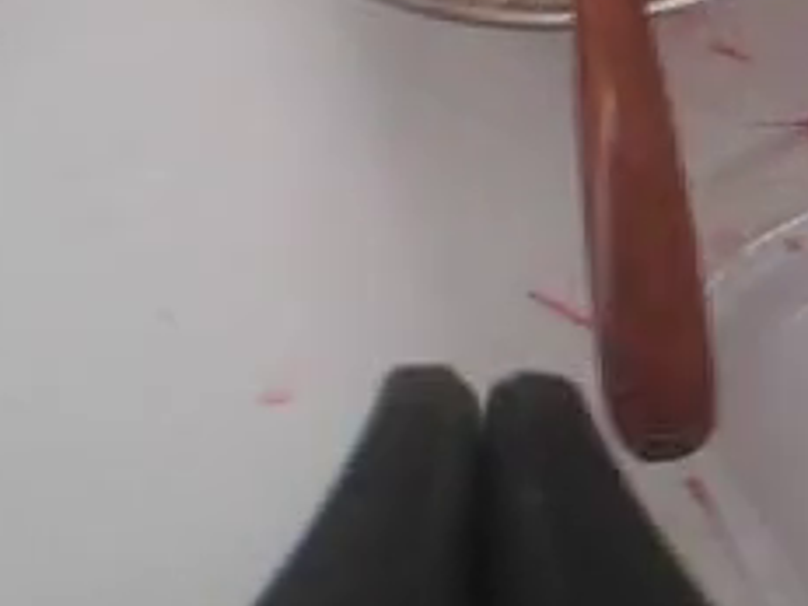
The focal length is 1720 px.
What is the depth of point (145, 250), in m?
0.318
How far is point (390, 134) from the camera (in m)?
0.317
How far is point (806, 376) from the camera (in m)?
0.314
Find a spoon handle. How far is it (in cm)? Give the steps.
Pixel: (645, 278)
Opposite edges: (579, 120), (670, 110)
Apparent size = √((670 - 579)² + (120 - 110)²) = 92 px
True size ≈ 1.2 cm
Depth = focal length · true size / apparent size = 1720 · 1.2 / 92 = 22.4 cm
